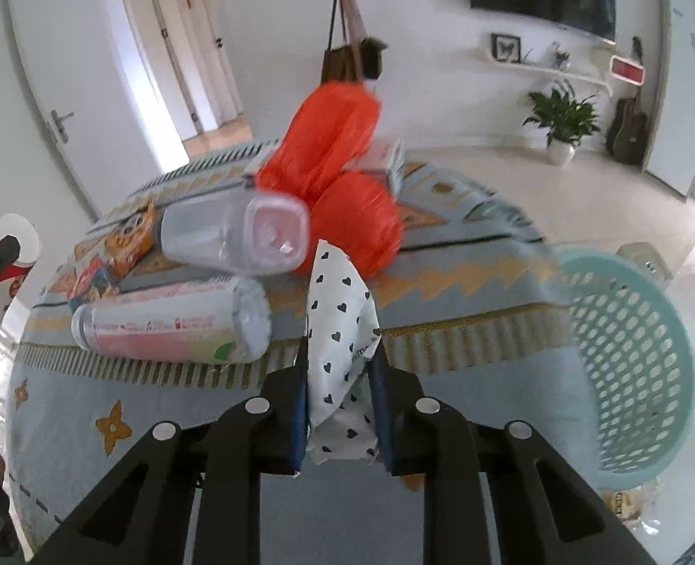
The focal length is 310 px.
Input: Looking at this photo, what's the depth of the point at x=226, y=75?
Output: 2.5 m
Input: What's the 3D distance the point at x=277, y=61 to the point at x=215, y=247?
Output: 1.7 m
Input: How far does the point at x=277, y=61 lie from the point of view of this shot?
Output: 1.3 m
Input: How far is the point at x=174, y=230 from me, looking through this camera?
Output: 0.2 m
